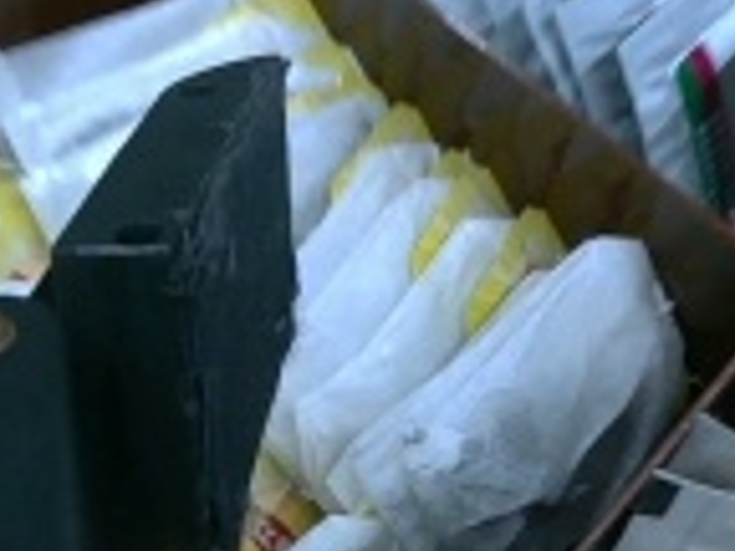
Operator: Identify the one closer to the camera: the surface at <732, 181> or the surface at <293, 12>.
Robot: The surface at <732, 181>
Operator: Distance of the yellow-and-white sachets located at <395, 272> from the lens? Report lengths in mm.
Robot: About 176mm
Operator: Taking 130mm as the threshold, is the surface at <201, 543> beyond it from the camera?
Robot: No
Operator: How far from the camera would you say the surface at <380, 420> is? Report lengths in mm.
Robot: About 165mm
